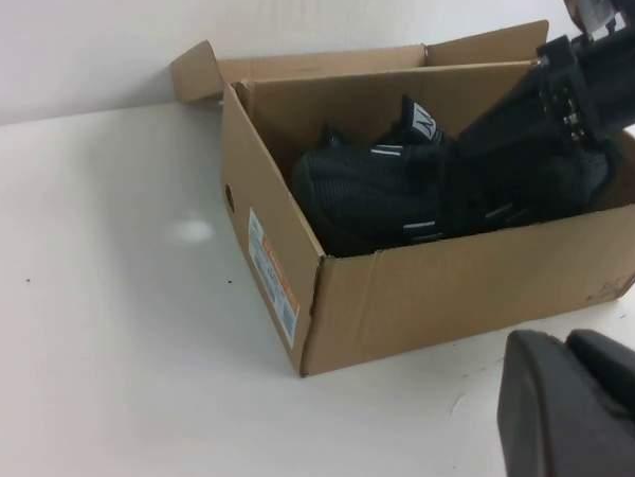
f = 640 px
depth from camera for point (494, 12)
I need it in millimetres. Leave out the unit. 844
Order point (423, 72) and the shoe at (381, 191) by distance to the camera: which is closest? shoe at (381, 191)
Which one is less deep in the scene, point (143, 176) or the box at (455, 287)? box at (455, 287)
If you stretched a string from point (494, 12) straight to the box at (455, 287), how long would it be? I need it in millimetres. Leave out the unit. 521
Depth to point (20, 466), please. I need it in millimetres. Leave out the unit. 401
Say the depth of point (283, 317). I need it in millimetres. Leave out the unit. 484
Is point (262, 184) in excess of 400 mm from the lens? Yes
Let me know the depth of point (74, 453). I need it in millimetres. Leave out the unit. 412
